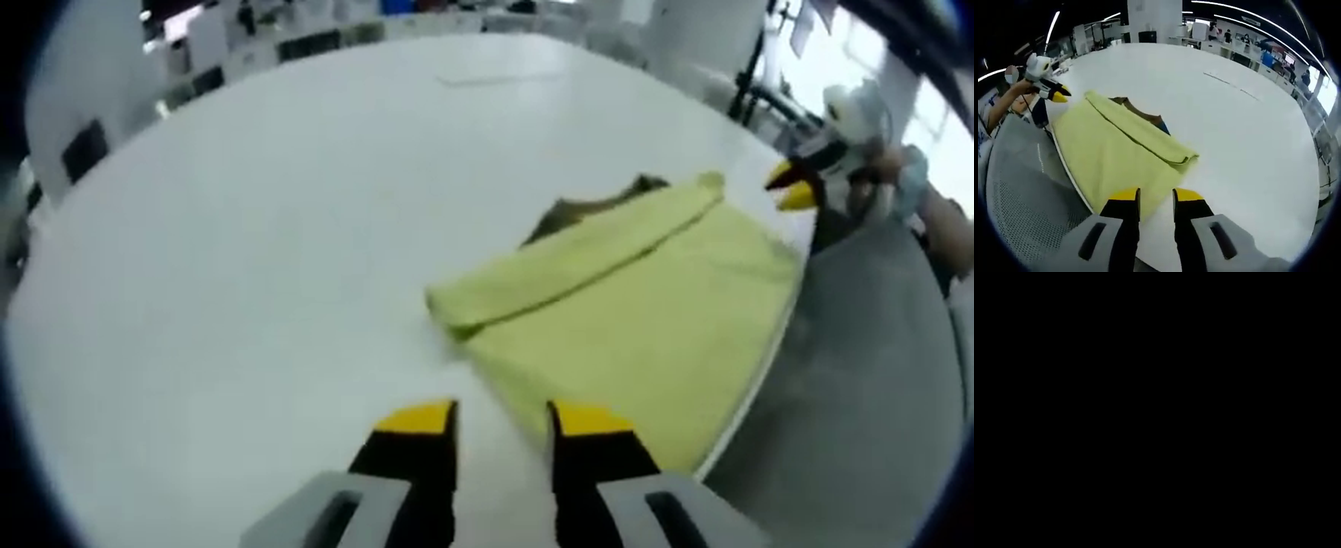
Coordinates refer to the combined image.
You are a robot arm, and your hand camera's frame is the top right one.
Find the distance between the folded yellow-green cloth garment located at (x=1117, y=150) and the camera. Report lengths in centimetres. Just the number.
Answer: 20.0
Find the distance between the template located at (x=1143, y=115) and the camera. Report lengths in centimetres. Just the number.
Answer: 26.5
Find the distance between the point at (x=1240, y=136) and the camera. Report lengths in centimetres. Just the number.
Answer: 22.2
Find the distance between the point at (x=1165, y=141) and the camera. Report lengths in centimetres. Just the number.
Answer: 20.9
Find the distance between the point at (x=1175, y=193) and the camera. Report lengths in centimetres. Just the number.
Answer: 9.5
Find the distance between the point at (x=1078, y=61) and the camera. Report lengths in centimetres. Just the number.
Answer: 85.4
